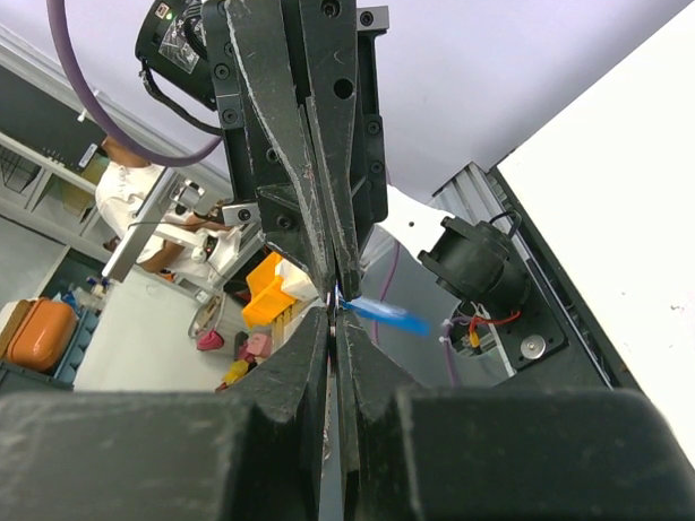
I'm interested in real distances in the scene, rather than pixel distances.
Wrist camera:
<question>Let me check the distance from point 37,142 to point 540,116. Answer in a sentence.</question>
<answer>I'd say 0.840 m.</answer>
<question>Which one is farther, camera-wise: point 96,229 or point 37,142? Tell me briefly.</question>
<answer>point 96,229</answer>
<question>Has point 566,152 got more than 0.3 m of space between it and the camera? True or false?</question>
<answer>true</answer>
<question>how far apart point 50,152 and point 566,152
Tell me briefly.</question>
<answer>Close to 0.828 m.</answer>
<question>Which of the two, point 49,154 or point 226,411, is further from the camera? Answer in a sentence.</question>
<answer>Point 49,154 lies farther out.</answer>
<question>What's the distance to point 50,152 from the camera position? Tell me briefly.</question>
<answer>Around 0.751 m.</answer>
